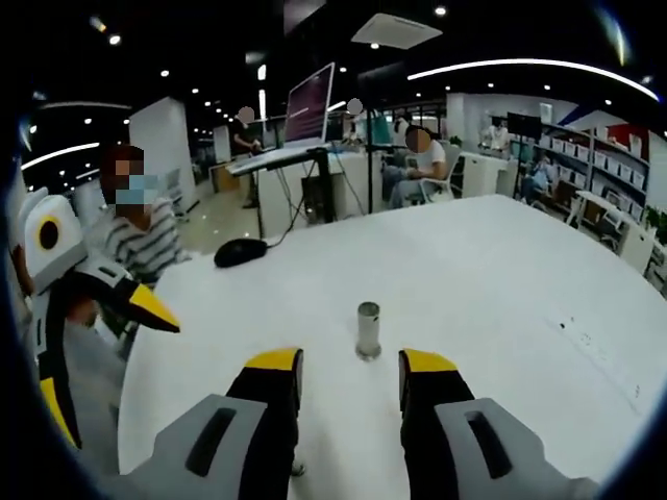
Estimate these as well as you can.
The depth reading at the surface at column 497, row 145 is 2.98 meters.
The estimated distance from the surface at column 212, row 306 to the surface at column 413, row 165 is 2.75 meters.
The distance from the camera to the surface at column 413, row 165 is 2.52 meters.
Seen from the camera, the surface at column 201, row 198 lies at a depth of 4.19 meters.
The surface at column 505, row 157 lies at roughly 2.94 meters from the camera.
